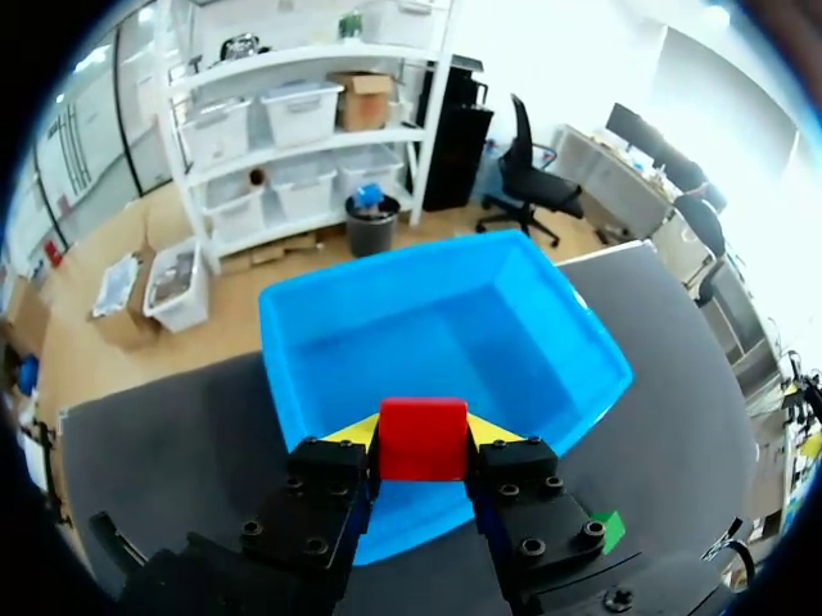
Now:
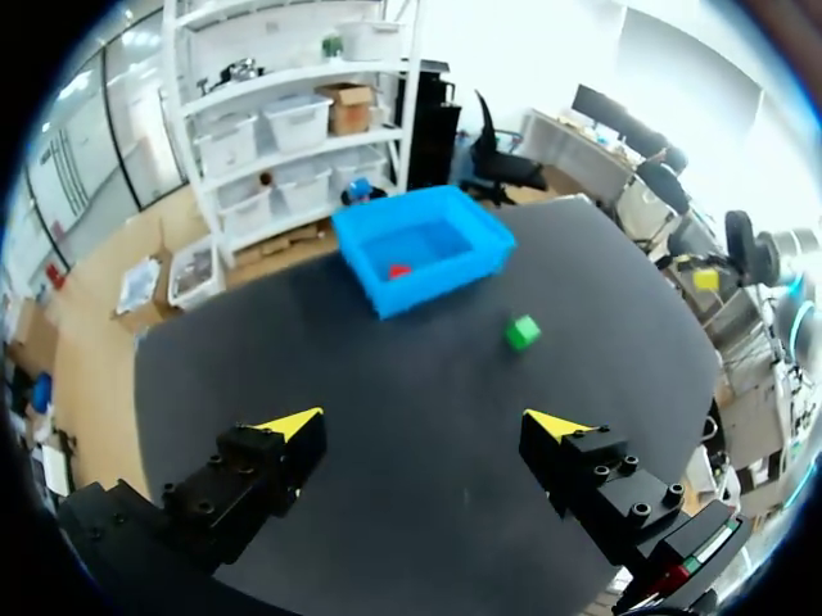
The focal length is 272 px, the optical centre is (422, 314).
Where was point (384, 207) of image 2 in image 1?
[382, 272]
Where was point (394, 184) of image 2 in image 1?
[410, 193]
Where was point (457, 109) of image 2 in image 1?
[489, 114]
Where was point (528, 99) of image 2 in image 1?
[562, 115]
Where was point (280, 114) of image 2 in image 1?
[278, 99]
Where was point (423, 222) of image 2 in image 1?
[456, 294]
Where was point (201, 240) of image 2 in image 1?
[184, 242]
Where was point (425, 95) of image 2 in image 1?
[454, 94]
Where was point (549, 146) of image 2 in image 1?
[578, 165]
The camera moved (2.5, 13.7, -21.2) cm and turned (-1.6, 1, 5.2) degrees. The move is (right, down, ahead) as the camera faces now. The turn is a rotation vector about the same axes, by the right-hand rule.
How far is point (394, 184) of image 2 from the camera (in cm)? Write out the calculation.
Same point in image 1: (410, 193)
Lens distortion: too large to triangulate
Depth ≈ 158.4 cm
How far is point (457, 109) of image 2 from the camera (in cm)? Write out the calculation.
Same point in image 1: (489, 114)
Lens distortion: too large to triangulate
Depth ≈ 134.7 cm
